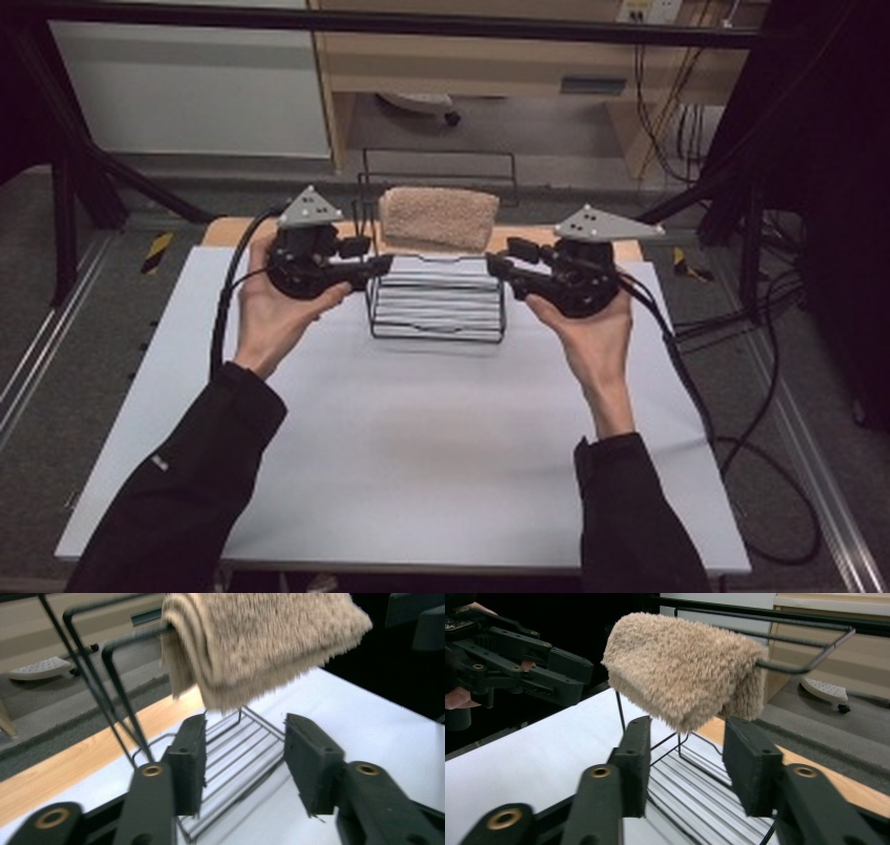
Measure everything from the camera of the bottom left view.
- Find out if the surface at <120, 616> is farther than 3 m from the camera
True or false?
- false
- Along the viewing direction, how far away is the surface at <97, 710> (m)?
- 1.322 m
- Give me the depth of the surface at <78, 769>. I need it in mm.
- 372 mm
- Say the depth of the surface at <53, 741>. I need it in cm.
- 115.9 cm
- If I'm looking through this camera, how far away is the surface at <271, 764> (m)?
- 0.365 m
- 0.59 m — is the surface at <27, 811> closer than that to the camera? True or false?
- true
